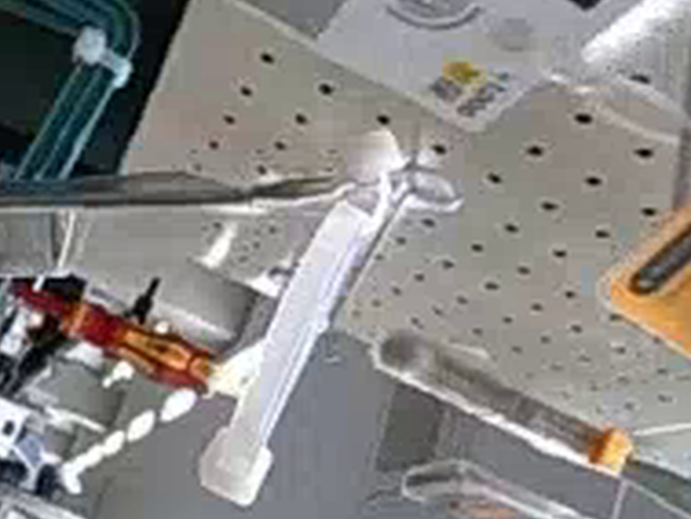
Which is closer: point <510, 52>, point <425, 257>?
point <510, 52>
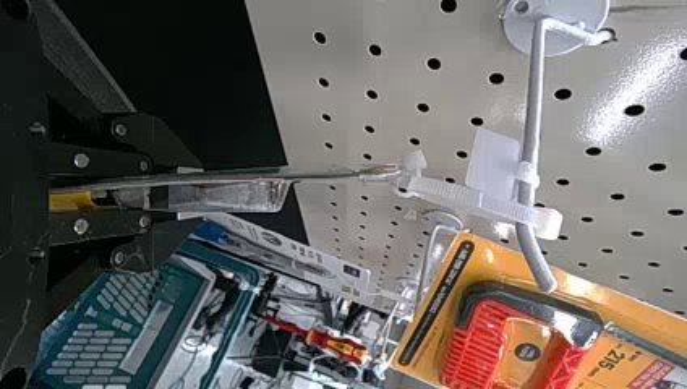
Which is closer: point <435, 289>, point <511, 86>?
point <511, 86>
